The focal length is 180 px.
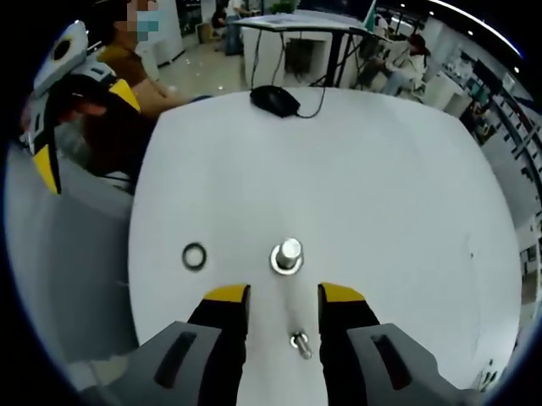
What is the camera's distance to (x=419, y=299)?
6.63 inches

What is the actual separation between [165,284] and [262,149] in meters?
0.240

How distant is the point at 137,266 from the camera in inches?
7.24

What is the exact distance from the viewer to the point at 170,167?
10.08 inches

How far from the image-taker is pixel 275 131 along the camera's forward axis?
11.40 inches

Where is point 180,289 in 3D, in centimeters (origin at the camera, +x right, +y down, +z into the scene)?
(-11.8, 10.1, 17.7)

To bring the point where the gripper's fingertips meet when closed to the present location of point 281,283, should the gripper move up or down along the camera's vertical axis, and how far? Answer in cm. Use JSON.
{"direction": "down", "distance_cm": 2.5}

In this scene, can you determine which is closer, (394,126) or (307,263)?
(307,263)

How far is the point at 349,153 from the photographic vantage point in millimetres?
272

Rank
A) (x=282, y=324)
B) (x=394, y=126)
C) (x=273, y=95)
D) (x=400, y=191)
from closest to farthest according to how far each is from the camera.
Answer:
1. (x=282, y=324)
2. (x=400, y=191)
3. (x=273, y=95)
4. (x=394, y=126)

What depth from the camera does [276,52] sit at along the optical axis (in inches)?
50.86

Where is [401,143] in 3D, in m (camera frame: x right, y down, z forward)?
(0.261, -0.133, 0.298)

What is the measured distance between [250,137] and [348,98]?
275mm

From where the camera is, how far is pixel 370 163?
0.870 ft

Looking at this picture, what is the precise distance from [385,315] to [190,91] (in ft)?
8.658

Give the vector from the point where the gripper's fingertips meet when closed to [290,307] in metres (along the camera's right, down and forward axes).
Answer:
(0.010, 0.050, 0.049)

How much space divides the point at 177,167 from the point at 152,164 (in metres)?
0.063

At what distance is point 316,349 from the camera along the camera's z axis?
151 mm

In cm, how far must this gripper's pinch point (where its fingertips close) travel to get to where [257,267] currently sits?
7.4

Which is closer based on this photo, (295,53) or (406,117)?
(406,117)

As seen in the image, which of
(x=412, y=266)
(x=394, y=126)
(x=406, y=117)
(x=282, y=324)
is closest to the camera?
(x=282, y=324)

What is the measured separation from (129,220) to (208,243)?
17.8 cm

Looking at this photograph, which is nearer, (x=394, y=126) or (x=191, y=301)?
(x=191, y=301)

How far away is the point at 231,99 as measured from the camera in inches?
13.31

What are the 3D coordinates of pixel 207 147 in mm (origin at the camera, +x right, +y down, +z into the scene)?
(-118, -98, 273)

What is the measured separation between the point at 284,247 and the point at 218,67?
3.224m

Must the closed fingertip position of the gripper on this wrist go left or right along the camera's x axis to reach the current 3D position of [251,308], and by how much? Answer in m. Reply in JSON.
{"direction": "left", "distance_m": 0.034}
